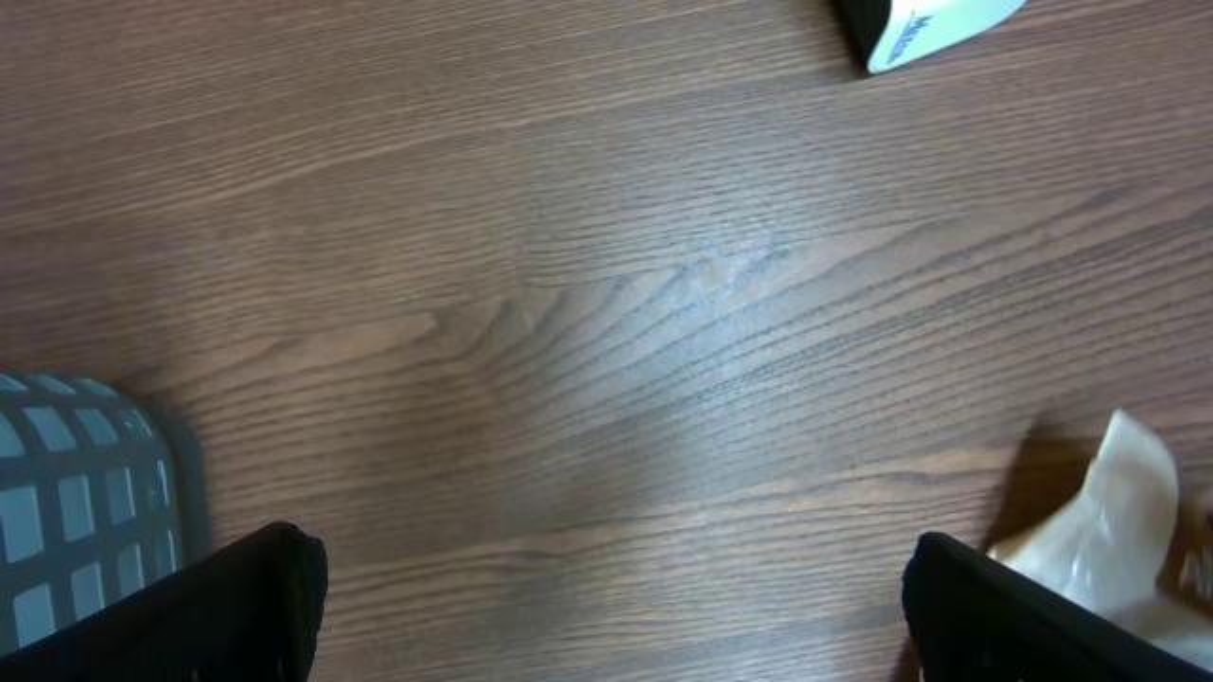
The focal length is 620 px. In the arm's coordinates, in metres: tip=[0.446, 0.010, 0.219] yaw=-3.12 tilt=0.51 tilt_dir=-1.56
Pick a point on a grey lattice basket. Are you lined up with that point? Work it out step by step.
Grey lattice basket: pixel (103, 495)
Spot straight below the gripper: (603, 432)
Gap right in the image ≈ -0.189 m
Gap up in the image ≈ -0.019 m
Image right, in the arm's axes = (cos(yaw), sin(yaw)) = (cos(-3.12), sin(-3.12)) = (-1.000, -0.022)
Image up, in the arm's axes = (-sin(yaw), cos(yaw)) = (0.022, -1.000)
Move = gap right × image right + gap up × image up = -0.189 × (-1.000, -0.022) + (-0.019) × (0.022, -1.000) = (0.189, 0.023) m
Goal = tip + move = (0.446, 0.010) + (0.189, 0.023) = (0.635, 0.033) m
Length of the move = √(0.189² + 0.023²) = 0.190 m
Lined up (within 0.02 m)? 0.190 ≥ 0.02, so no
